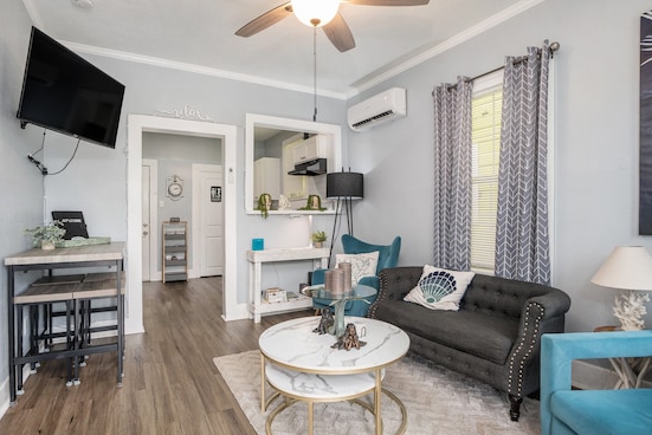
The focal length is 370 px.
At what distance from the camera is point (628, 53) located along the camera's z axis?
2216 mm

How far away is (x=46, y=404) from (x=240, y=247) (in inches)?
90.9

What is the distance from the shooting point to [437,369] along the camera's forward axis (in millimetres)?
2747

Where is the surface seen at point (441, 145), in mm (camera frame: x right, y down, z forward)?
(1079, -661, 3405)

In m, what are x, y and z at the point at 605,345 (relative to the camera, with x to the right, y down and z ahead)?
(1.25, 0.57, 1.58)

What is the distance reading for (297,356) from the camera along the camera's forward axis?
5.95 feet

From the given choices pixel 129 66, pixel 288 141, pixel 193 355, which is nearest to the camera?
pixel 193 355

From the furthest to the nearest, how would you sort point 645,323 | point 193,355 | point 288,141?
point 288,141, point 193,355, point 645,323

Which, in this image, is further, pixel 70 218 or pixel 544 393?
pixel 70 218

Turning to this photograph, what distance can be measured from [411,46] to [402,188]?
54.9 inches

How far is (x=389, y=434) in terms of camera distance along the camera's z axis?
1.91 meters

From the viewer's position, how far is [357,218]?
4748 millimetres

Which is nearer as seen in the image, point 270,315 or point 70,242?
point 70,242

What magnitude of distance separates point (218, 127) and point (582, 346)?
3836mm

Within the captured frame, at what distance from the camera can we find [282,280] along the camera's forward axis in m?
4.67

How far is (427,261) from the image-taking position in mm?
3633

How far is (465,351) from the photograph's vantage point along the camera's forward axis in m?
2.29

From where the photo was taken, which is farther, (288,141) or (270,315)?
(288,141)

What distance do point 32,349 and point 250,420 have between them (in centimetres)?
181

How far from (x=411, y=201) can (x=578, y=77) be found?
1791mm

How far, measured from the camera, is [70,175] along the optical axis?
3537mm

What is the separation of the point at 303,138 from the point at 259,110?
140 centimetres

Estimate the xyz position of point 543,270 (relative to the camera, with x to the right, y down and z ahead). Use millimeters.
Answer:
(1543, 375, 2544)
